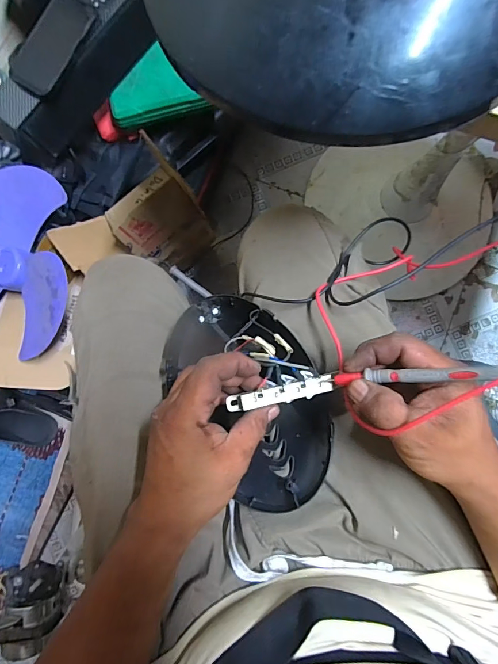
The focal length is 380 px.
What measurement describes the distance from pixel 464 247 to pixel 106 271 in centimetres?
91.5

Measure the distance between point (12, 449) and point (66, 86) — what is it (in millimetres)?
828

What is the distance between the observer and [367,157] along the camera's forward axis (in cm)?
97.5

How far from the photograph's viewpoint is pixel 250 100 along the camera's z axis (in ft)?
0.863

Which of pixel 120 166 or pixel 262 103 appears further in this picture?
pixel 120 166

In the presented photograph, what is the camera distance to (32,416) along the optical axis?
37.12 inches

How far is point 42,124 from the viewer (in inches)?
26.17

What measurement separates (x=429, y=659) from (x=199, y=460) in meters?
0.201

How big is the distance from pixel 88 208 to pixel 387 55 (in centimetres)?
74.8

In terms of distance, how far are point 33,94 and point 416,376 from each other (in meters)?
0.715

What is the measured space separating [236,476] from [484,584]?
242 mm

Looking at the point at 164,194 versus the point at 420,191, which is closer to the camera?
the point at 164,194

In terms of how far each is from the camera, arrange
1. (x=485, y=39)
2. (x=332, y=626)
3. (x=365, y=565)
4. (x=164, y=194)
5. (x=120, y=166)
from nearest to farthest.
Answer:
(x=485, y=39), (x=332, y=626), (x=365, y=565), (x=164, y=194), (x=120, y=166)

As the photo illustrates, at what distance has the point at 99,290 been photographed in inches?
16.68

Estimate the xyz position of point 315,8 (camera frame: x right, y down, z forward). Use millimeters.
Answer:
(41, -201, 236)

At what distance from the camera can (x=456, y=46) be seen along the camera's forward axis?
0.233 meters

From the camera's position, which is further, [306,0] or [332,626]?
[332,626]

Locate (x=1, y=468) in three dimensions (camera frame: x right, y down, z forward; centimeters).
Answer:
(-61.8, 34.1, 95.0)

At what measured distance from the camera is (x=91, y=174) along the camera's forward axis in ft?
2.739

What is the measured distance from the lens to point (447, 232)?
3.215 ft

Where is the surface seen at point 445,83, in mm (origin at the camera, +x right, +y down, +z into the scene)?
(124, -157, 240)

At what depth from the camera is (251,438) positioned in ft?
0.993

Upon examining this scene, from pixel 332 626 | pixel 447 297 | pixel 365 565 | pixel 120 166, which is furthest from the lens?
pixel 447 297
